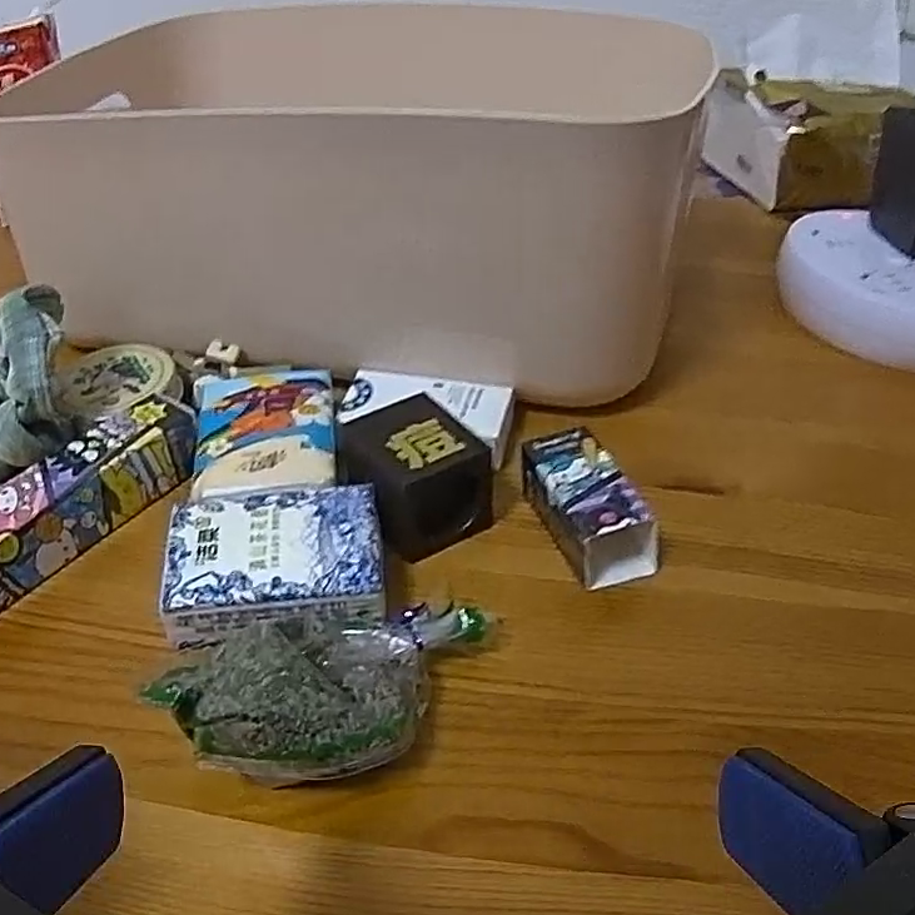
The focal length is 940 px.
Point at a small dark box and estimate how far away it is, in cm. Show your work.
Pixel: (424, 465)
Opposite edges: (387, 405), (452, 543)
Apparent span = √((452 − 387)² + (543 − 405)²) = 153 px
True span ≈ 4.9 cm
Distance from the camera = focal length × true span ÷ apparent span = 940 × 4.9 ÷ 153 = 30.1 cm
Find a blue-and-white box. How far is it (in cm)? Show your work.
Pixel: (264, 555)
Opposite edges: (163, 576), (382, 548)
Apparent span = √((382 − 163)² + (576 − 548)²) = 221 px
True span ≈ 6.4 cm
Distance from the camera = focal length × true span ÷ apparent span = 940 × 6.4 ÷ 221 = 27.2 cm
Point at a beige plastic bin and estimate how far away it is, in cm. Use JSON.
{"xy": [411, 188], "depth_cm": 29.0}
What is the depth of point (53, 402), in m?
0.313
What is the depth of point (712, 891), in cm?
20.7
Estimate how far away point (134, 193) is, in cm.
31.6
